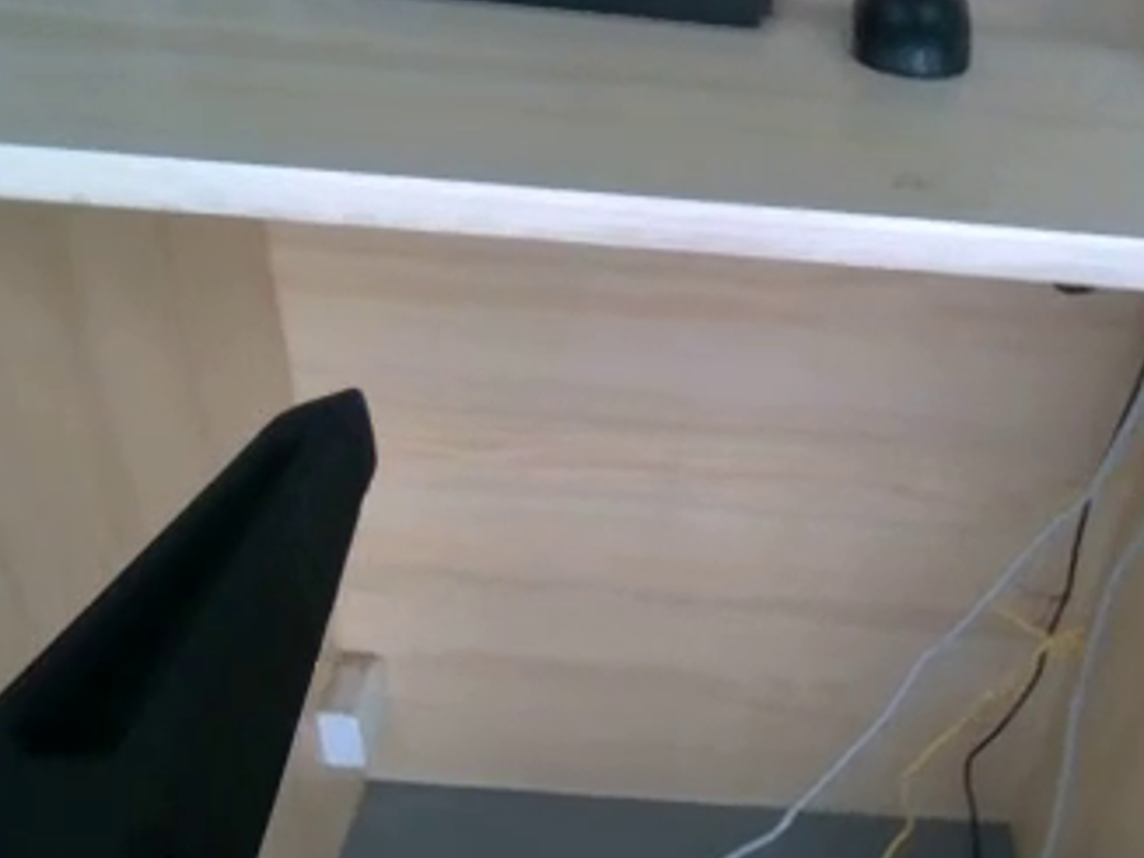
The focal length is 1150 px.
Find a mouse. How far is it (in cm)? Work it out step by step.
Position in the image: (911, 12)
Edge pixels: (855, 26), (970, 26)
Apparent size = 970 - 855 = 115 px
True size ≈ 4.7 cm
Distance from the camera = focal length · true size / apparent size = 1150 · 4.7 / 115 = 47.0 cm
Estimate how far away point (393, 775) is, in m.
1.18
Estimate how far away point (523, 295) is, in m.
0.85
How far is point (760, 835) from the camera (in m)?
1.14
